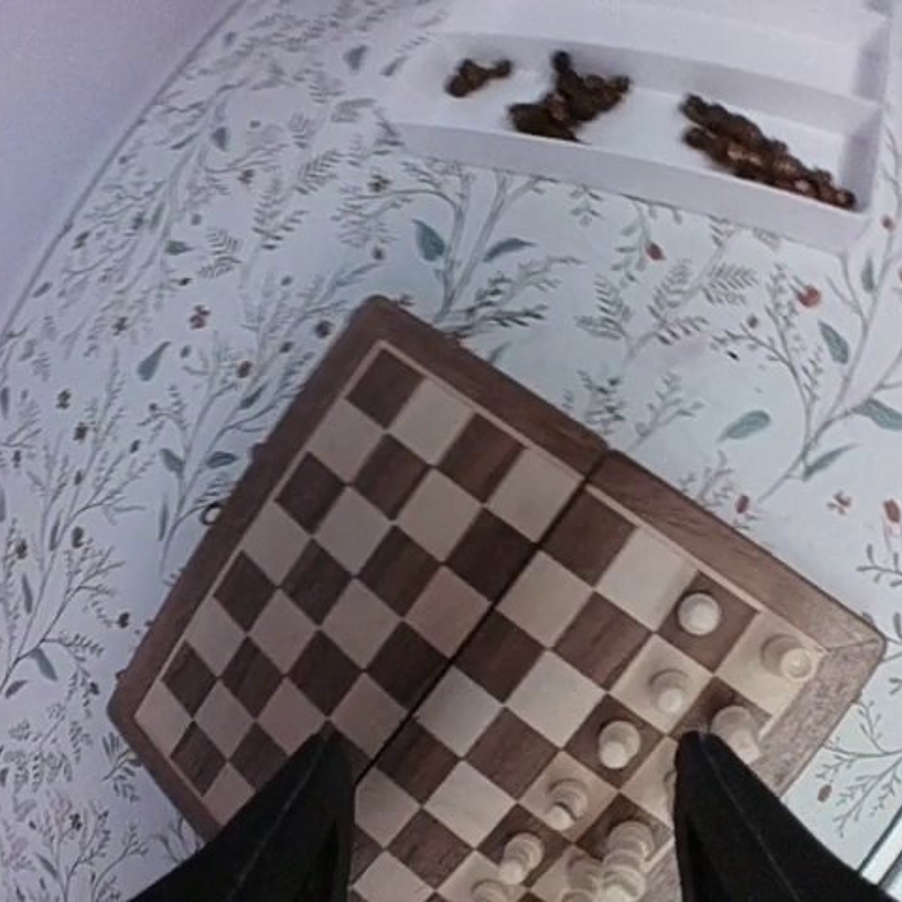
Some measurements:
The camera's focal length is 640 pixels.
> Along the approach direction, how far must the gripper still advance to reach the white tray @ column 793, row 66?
12.3 inches
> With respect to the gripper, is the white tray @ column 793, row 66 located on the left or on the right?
right
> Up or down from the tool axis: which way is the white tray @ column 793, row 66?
up
